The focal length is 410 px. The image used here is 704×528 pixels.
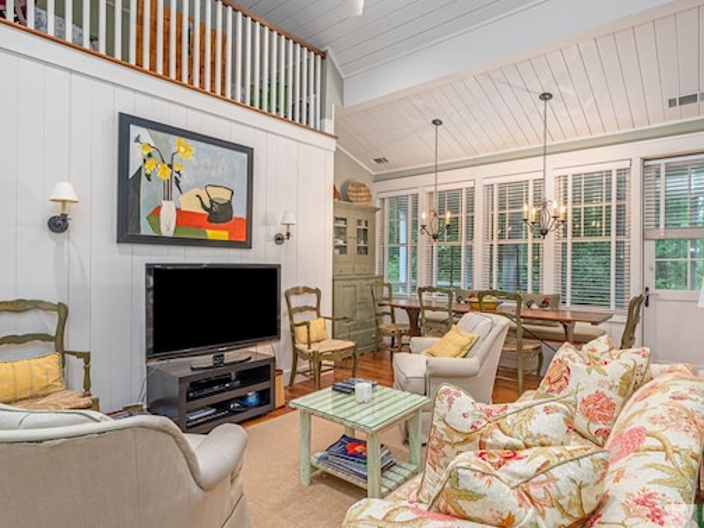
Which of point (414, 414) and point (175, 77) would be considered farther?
point (175, 77)

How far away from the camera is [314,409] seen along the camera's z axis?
231 centimetres

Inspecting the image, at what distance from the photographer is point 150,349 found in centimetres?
295

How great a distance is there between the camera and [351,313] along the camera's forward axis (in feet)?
18.8

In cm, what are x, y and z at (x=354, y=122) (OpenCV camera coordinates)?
(4, -204, 598)

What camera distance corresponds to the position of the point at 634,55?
3790 mm

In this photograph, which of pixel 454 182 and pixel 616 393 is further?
pixel 454 182

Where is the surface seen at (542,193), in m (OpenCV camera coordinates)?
(2.57, -0.95, 5.52)

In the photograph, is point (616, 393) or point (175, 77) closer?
point (616, 393)

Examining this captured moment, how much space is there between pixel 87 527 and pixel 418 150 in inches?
235

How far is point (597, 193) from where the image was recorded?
5.12 metres

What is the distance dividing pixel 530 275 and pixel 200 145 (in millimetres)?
4402

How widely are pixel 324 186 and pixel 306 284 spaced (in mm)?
1122

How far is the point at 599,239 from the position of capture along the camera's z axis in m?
5.06

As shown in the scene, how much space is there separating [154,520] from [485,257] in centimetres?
546

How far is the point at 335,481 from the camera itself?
2.46 m

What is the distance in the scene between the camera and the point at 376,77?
4603 mm

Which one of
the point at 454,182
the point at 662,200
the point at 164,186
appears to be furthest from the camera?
the point at 454,182

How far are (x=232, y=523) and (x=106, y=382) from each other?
6.04ft

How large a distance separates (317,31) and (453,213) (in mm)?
3250

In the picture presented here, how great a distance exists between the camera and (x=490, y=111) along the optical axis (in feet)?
16.6

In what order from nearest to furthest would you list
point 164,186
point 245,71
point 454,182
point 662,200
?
point 164,186 → point 245,71 → point 662,200 → point 454,182

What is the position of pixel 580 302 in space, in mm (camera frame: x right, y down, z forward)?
(2902, 487, 5198)
